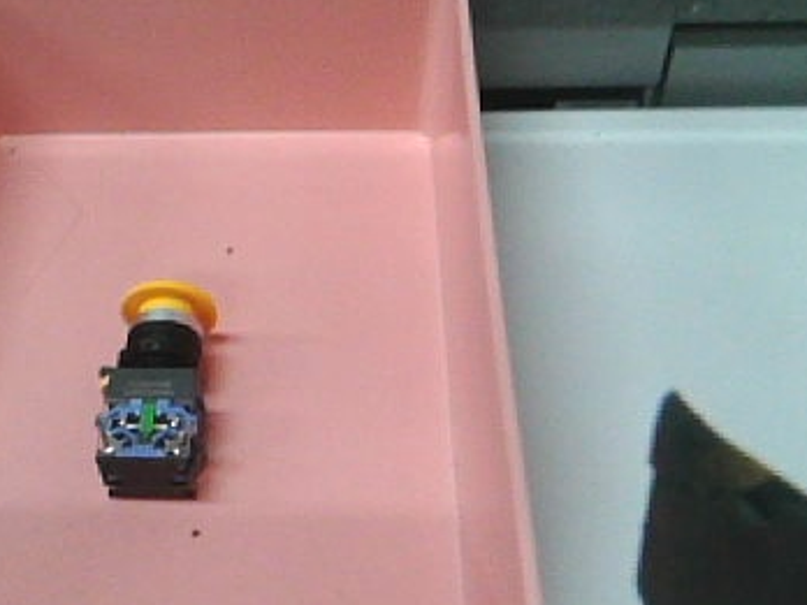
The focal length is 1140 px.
<question>Is it false that the button at column 156, row 392 sits left of the photo's centre?</question>
<answer>No.</answer>
<question>Which direction of camera yaw, right or left, would bring the button at column 156, row 392 closer to the middle of the image?</question>
<answer>Left.</answer>
